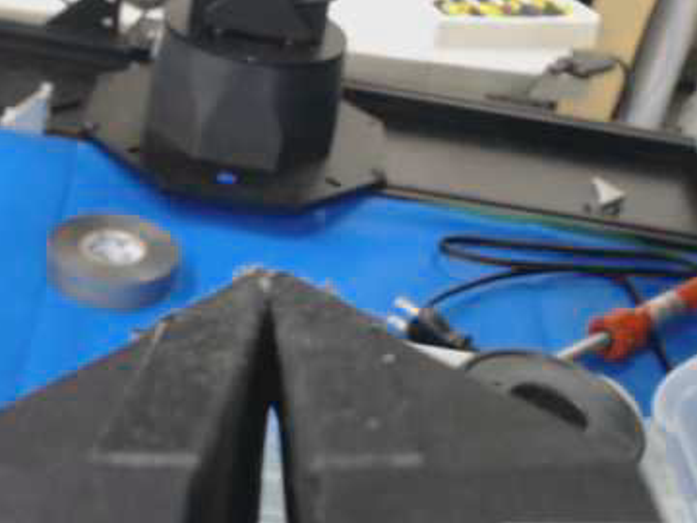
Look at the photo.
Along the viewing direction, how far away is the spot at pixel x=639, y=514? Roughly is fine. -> The z-distance from the camera to the spot at pixel x=639, y=514 is 8 cm.
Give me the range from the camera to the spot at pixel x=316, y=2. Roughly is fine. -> The camera sees the spot at pixel x=316, y=2 at a depth of 71 cm.
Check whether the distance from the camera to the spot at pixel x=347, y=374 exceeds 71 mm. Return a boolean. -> True
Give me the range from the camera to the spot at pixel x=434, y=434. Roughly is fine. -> Along the camera's viewing axis, the spot at pixel x=434, y=434 is 10 cm out.
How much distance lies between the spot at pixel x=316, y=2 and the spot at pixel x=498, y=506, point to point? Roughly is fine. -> The estimated distance from the spot at pixel x=498, y=506 to the spot at pixel x=316, y=2 is 65 cm.
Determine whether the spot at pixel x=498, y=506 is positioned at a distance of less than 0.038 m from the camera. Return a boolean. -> False
